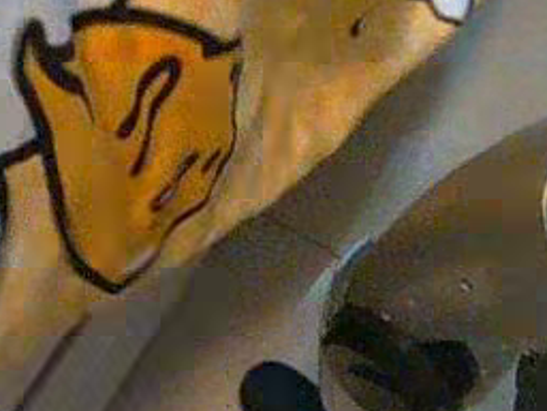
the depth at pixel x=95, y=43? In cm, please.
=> 28.4 centimetres
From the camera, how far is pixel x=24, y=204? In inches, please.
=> 10.3 inches
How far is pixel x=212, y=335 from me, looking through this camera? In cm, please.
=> 74.4 centimetres
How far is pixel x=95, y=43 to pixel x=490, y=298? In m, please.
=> 0.180 metres
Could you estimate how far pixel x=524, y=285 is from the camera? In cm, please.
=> 32.6 centimetres
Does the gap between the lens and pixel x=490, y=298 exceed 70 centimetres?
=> no
